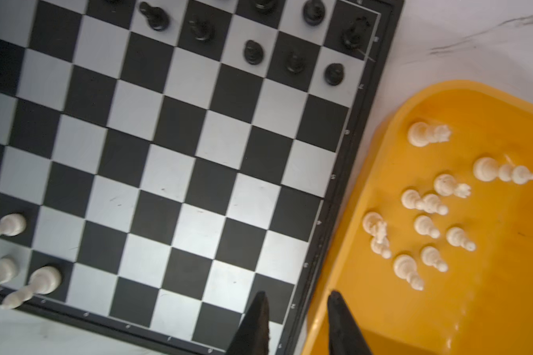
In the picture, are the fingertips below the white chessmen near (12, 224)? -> yes
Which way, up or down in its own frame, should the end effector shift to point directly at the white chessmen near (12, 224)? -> down
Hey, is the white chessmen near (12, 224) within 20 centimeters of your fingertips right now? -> no
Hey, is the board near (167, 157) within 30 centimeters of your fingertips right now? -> yes
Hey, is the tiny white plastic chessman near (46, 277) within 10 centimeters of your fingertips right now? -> no
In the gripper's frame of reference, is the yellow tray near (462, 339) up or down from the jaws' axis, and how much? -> down 16.1 centimeters
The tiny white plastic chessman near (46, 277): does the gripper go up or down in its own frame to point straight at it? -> down
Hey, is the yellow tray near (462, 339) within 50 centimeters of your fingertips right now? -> yes
